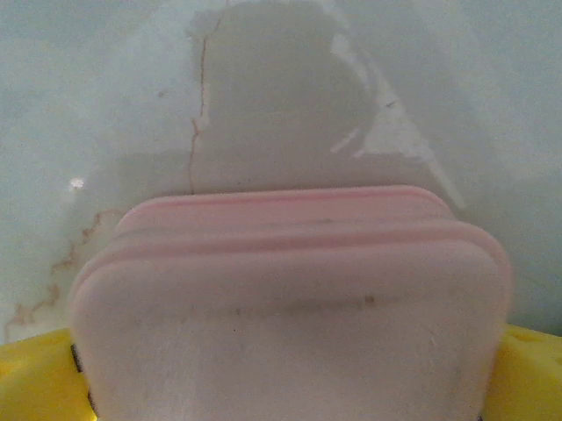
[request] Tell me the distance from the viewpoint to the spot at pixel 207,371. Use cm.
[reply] 6.7cm.
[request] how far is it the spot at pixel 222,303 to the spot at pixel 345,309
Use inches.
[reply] 0.9in.
